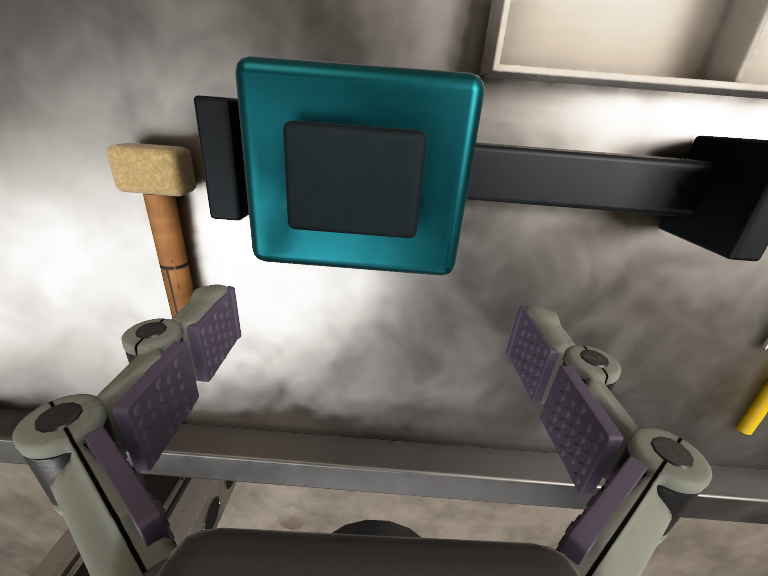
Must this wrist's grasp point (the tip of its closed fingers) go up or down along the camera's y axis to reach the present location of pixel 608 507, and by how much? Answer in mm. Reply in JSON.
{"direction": "down", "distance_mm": 29}

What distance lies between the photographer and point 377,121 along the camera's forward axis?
5.19 inches

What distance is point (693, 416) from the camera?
0.278 m

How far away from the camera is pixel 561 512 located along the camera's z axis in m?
1.702

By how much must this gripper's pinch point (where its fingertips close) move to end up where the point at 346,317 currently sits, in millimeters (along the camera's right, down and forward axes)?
(-23, 8, 111)

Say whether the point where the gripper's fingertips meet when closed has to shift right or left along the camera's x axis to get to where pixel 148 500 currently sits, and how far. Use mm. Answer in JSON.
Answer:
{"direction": "left", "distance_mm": 39}

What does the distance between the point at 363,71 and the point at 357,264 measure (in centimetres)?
7.3

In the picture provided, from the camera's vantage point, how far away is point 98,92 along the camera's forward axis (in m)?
0.194

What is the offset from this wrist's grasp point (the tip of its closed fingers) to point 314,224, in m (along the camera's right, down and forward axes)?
(-0.025, -0.037, 0.001)

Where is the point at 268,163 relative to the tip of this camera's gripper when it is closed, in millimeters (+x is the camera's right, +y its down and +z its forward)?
(-42, -61, 0)

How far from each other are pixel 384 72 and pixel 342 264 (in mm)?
75

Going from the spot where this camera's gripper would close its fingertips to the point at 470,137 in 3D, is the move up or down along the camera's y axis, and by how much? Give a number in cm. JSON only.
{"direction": "up", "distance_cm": 6.9}

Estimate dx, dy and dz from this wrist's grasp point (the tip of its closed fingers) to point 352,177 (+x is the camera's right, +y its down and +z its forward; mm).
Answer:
(-9, -53, -7)

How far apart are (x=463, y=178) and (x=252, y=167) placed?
8.3cm

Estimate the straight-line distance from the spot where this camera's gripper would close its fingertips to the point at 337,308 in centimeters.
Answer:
11.2

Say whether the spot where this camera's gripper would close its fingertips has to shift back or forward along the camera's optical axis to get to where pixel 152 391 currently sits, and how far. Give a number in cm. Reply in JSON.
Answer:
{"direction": "back", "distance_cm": 5.1}

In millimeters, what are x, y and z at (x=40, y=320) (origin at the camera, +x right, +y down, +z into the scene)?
(-251, 24, 261)

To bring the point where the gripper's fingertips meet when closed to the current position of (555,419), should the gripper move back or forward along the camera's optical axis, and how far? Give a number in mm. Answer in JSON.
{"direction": "back", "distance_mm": 34}

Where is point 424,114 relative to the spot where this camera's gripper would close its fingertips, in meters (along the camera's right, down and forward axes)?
(0.018, -0.076, -0.009)

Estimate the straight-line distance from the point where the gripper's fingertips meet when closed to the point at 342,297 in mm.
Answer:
108
